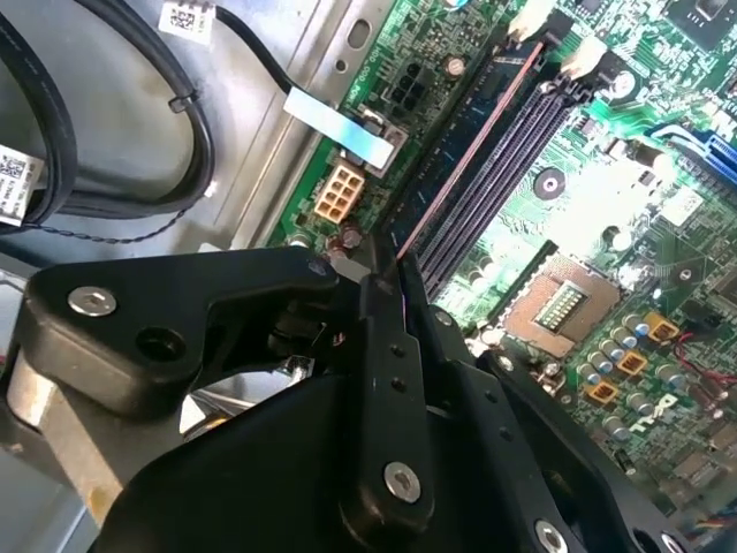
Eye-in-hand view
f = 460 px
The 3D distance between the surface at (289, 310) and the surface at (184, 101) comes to 9.3cm.
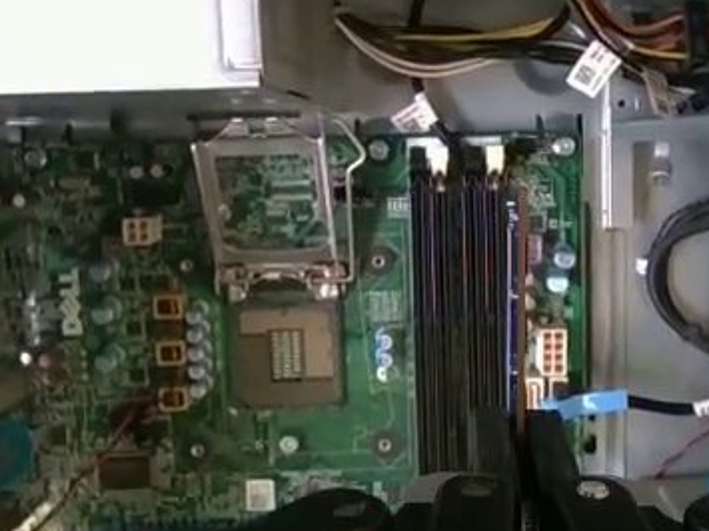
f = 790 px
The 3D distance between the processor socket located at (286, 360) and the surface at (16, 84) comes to 17.4cm.
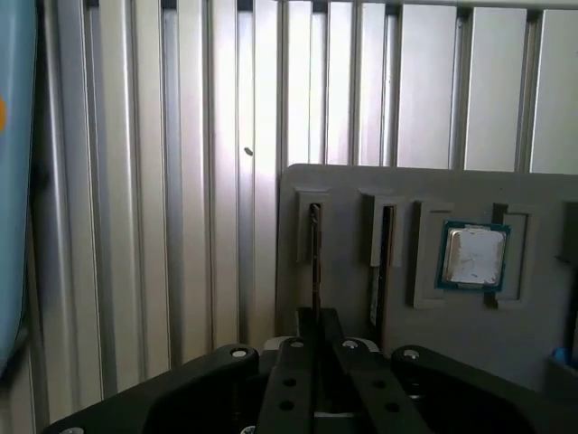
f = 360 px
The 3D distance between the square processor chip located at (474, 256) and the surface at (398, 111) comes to 8.7cm.
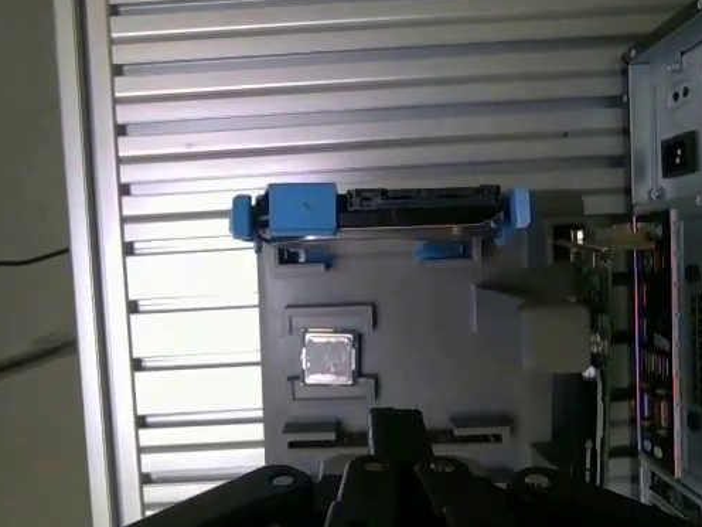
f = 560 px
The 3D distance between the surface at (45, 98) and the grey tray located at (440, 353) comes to 117.0cm.
